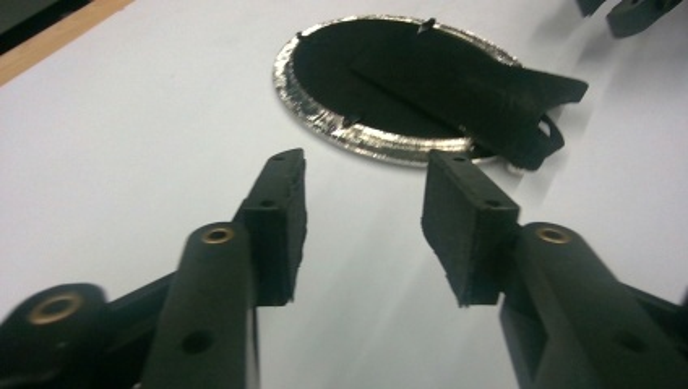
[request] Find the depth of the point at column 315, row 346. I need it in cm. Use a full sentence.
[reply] The point at column 315, row 346 appears at a camera distance of 14.8 centimeters.
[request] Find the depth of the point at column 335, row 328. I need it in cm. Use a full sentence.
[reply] The point at column 335, row 328 appears at a camera distance of 15.1 centimeters.
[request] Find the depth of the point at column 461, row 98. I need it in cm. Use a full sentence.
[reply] The point at column 461, row 98 appears at a camera distance of 20.8 centimeters.
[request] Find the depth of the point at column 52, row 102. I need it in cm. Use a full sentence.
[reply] The point at column 52, row 102 appears at a camera distance of 26.5 centimeters.
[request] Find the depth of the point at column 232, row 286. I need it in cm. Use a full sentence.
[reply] The point at column 232, row 286 appears at a camera distance of 6.2 centimeters.
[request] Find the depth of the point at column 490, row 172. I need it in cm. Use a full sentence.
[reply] The point at column 490, row 172 appears at a camera distance of 18.6 centimeters.
